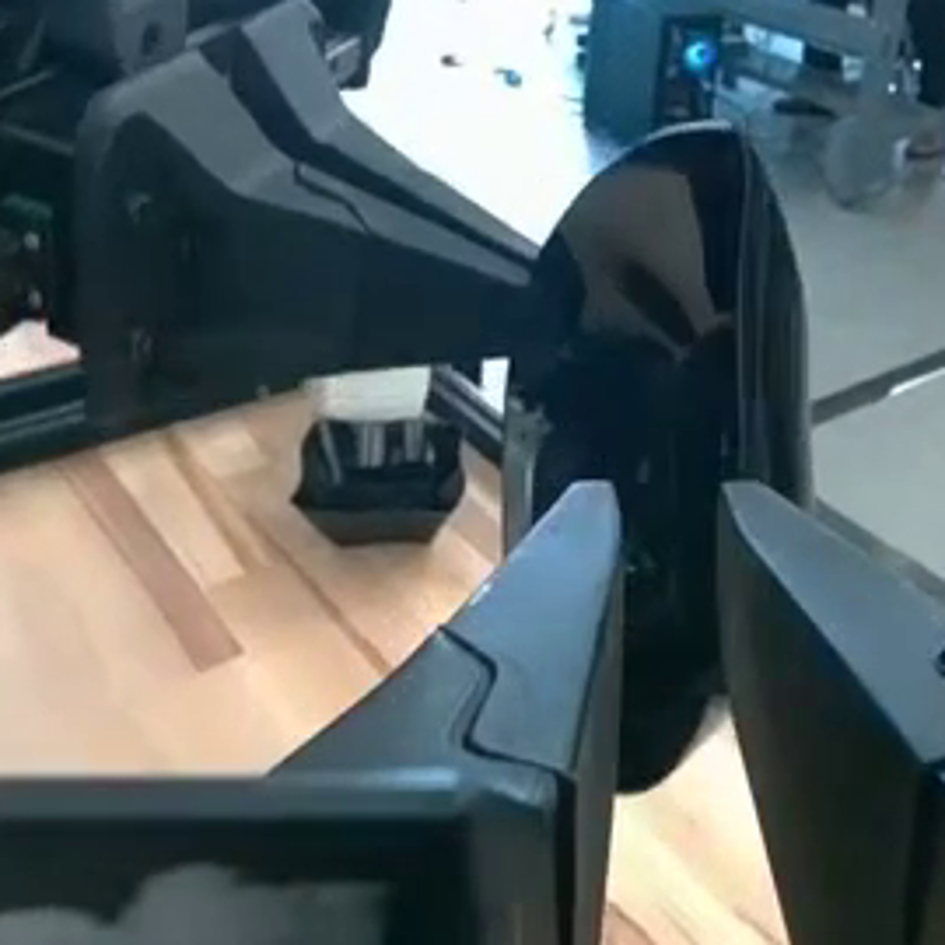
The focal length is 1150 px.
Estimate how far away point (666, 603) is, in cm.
15.5
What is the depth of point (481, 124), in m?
3.933
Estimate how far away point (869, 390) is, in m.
2.559
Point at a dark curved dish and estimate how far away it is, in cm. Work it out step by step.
Location: (656, 397)
Endpoints: (644, 140), (669, 766)
Size in pixels = √((669 − 644)² + (766 − 140)²) = 626 px
True size ≈ 8.5 cm
Distance = focal length × true size / size in pixels = 1150 × 8.5 / 626 = 15.6 cm
